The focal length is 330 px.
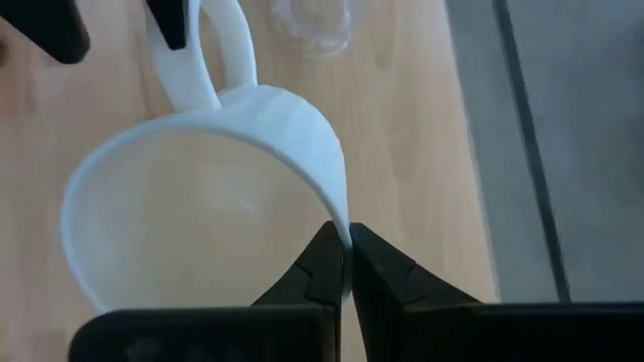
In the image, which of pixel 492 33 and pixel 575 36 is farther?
pixel 575 36

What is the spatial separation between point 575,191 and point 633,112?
2.054 feet

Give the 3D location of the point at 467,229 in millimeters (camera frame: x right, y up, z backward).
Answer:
(124, -40, -276)

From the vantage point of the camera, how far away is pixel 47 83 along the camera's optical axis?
0.33 meters

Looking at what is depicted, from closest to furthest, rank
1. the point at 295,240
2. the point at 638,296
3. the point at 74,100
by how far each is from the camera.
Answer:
the point at 295,240 < the point at 74,100 < the point at 638,296

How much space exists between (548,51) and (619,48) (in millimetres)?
500

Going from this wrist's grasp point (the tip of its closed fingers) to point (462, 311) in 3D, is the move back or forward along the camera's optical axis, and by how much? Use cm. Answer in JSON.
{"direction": "back", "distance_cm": 6.7}

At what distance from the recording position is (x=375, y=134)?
0.857 feet

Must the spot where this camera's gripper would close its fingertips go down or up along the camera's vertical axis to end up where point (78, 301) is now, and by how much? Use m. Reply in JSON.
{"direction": "down", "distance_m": 0.099}

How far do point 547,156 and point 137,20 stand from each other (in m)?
1.77

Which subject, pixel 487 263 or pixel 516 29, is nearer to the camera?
pixel 487 263

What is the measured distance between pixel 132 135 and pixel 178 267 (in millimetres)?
62

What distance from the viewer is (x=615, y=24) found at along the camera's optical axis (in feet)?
5.80

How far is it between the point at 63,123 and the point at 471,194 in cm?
40.4

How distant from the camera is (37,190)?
1.052 ft

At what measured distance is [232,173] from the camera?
0.468 feet

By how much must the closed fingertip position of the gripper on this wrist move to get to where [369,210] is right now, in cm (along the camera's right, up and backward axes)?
(2.7, -0.3, -14.4)

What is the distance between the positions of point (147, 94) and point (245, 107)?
0.30 metres

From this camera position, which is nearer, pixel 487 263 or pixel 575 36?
pixel 487 263

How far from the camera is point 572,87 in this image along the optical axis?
1.64 metres

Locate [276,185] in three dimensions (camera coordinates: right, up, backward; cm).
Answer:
(-2.0, -0.1, -14.4)

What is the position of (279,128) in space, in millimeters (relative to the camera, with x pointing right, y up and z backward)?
(-14, 18, -107)

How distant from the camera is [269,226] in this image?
0.491 feet

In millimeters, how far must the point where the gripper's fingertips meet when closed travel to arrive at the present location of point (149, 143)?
76

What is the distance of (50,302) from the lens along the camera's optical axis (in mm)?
314

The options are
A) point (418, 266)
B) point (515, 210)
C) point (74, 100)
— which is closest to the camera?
point (418, 266)

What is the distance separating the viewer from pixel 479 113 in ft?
4.81
